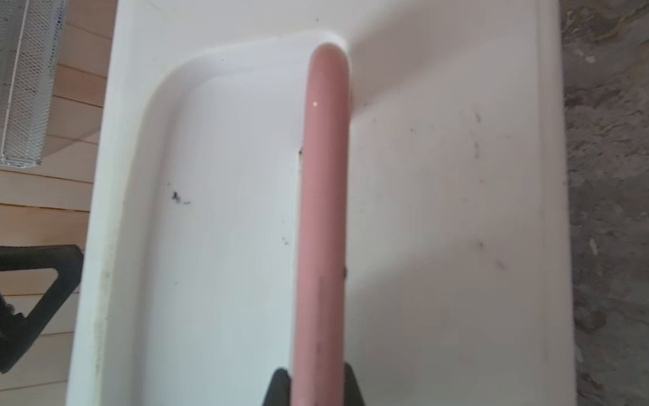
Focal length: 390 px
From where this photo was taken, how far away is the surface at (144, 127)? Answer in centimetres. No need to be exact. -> 11
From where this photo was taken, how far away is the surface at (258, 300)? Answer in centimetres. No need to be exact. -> 10
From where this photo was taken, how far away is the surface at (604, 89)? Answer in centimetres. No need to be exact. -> 18
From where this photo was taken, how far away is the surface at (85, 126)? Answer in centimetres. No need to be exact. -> 70
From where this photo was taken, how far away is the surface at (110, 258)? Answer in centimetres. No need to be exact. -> 11
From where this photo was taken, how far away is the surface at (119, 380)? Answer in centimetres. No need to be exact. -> 10
